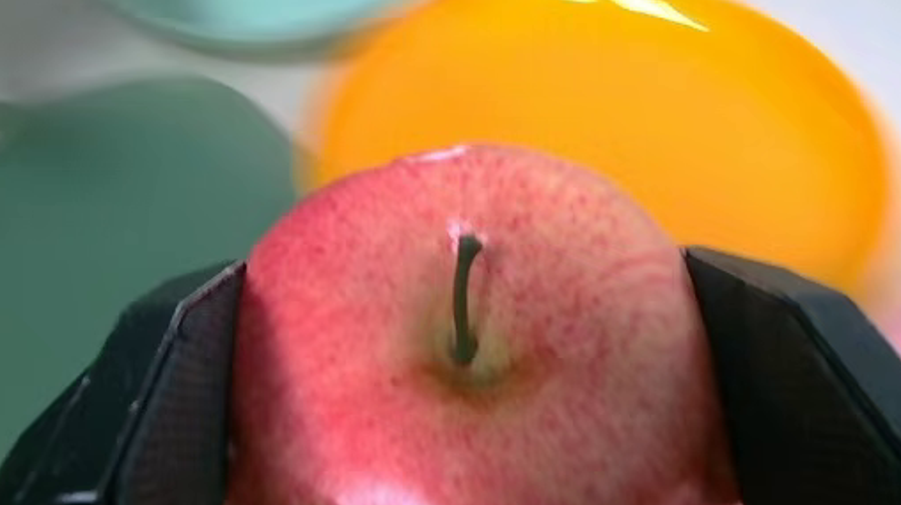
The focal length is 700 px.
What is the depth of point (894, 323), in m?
0.21
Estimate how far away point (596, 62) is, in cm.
29.7
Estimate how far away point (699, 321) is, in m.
0.09
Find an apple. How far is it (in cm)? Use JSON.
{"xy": [479, 450], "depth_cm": 7.7}
